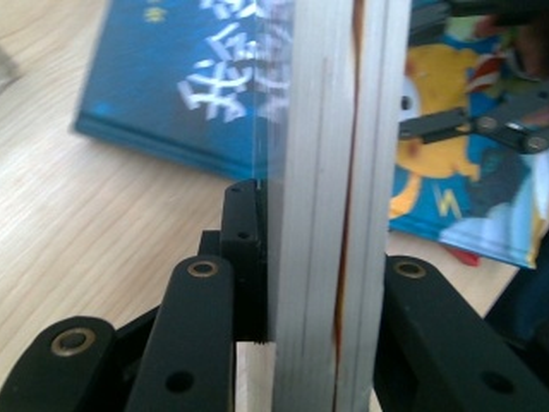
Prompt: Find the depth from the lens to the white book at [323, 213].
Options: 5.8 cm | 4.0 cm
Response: 5.8 cm

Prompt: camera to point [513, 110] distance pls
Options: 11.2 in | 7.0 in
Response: 7.0 in

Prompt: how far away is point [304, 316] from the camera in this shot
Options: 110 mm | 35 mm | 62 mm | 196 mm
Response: 62 mm

